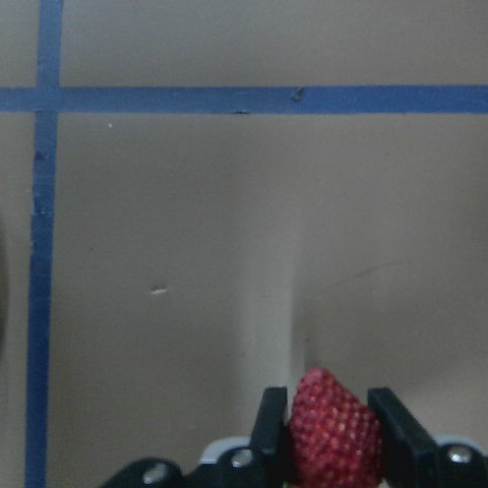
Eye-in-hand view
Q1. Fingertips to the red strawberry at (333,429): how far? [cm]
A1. 3.0 cm from the fingertips.

